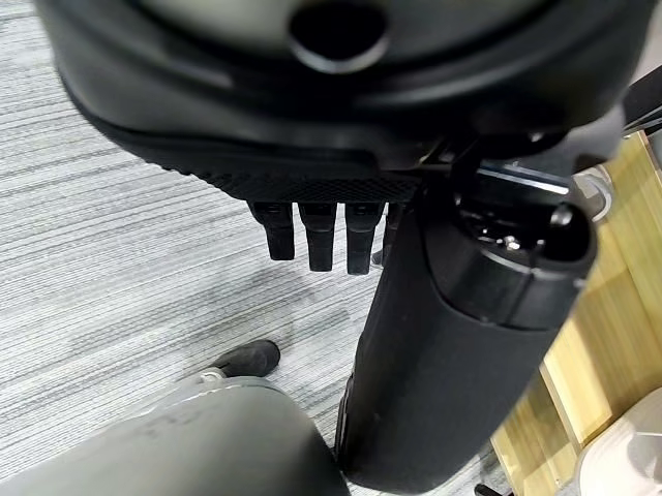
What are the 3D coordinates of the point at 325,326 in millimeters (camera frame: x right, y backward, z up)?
(-39, -576, -122)

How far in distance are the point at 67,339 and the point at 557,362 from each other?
0.69 m

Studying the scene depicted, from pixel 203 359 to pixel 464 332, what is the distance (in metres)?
0.55

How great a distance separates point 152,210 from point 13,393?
332 mm

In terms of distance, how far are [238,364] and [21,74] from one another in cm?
57.5

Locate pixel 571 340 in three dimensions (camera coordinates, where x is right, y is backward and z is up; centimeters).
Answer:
(28.1, -39.6, -10.1)

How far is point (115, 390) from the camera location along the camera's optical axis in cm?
48.6

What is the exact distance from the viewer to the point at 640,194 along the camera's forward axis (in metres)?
0.44

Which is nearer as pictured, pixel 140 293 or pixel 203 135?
pixel 203 135

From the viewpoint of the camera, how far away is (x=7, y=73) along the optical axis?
0.48m

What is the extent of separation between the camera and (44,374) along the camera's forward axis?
0.47 meters

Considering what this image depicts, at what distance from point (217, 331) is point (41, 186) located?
0.35 m

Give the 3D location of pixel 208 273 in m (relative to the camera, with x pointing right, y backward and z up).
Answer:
(-0.233, -0.531, -0.023)

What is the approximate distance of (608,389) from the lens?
39.9 centimetres

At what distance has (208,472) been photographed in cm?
10.6

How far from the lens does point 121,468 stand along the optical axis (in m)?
0.08

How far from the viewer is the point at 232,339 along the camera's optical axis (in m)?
0.53

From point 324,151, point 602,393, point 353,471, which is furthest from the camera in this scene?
point 602,393

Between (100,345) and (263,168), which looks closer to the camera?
(263,168)

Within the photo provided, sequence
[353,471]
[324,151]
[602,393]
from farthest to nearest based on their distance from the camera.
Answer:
[602,393] > [353,471] > [324,151]

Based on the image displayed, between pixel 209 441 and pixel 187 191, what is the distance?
19.78 inches

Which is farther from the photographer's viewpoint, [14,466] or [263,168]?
[14,466]

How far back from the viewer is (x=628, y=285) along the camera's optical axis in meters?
0.44
